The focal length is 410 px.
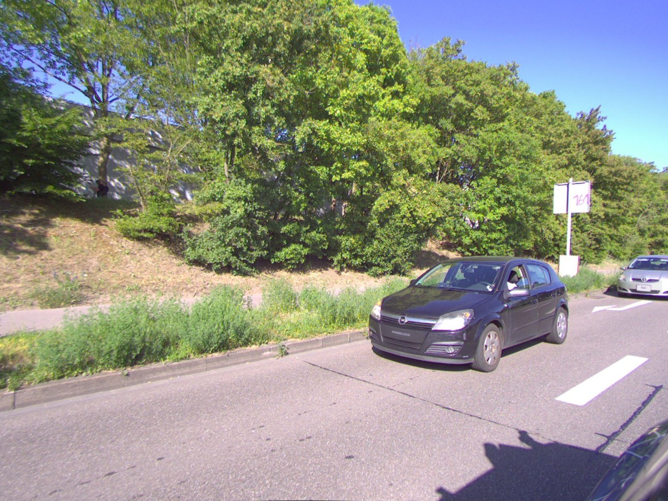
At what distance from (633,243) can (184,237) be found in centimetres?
4645

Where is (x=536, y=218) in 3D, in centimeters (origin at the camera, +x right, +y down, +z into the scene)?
(1162, -179, 2473)

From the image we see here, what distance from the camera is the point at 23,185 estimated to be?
1003cm

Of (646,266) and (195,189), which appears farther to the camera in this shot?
(646,266)

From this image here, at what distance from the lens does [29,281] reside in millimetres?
7661

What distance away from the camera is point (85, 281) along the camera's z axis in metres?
8.65

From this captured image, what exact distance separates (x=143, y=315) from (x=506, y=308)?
5.21 metres

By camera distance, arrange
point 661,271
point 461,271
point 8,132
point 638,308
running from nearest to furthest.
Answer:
1. point 461,271
2. point 8,132
3. point 638,308
4. point 661,271

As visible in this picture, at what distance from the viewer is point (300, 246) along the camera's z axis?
503 inches

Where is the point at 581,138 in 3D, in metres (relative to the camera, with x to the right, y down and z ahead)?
(17.51, -7.66, 30.69)

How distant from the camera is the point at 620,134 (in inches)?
1336

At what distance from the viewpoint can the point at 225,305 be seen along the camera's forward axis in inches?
232

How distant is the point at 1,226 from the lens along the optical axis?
9.51m

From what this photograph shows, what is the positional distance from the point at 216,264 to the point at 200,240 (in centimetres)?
77

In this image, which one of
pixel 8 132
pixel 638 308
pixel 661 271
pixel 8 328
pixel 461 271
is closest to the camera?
pixel 8 328

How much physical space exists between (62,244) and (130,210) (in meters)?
3.44

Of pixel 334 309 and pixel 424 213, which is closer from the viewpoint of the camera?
pixel 334 309

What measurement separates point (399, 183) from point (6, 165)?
1150 centimetres

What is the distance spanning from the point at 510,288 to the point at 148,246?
29.6ft

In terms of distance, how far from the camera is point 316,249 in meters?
13.4

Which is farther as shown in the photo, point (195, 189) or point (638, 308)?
point (638, 308)

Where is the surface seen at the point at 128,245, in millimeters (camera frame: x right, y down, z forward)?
(-5516, -132, 10768)

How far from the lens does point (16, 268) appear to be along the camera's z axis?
27.4ft
